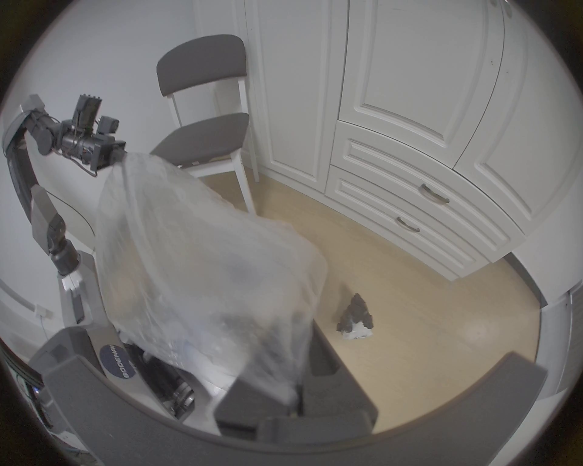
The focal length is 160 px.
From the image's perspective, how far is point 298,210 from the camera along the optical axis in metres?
0.815

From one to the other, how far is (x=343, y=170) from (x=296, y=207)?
32.1 centimetres

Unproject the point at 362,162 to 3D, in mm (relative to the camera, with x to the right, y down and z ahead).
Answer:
(256, -258, 509)

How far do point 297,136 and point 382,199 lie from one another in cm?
44.2

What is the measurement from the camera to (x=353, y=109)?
0.395 meters

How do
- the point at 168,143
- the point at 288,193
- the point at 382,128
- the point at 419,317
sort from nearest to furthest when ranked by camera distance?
1. the point at 382,128
2. the point at 168,143
3. the point at 419,317
4. the point at 288,193

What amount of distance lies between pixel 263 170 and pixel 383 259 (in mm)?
839

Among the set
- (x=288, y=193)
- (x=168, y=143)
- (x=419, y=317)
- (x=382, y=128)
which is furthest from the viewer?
(x=288, y=193)

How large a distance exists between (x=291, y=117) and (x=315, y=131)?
0.409ft

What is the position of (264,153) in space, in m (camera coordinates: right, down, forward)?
(-0.151, -0.448, 0.816)

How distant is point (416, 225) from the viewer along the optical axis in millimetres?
526

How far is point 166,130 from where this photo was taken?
0.731 m

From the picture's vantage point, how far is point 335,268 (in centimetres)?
64.0

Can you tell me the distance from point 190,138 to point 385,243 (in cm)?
93.4

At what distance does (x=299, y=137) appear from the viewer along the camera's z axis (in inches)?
23.97

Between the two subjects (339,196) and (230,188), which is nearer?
(339,196)

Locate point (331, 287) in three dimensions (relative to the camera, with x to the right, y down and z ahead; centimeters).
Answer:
(15.8, 21.3, 59.8)

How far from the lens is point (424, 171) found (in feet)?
1.239

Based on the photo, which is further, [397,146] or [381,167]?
[381,167]

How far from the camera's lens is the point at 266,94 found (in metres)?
0.520

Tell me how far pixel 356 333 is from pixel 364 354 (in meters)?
0.112

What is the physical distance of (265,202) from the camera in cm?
85.3

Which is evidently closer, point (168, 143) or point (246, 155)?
point (168, 143)
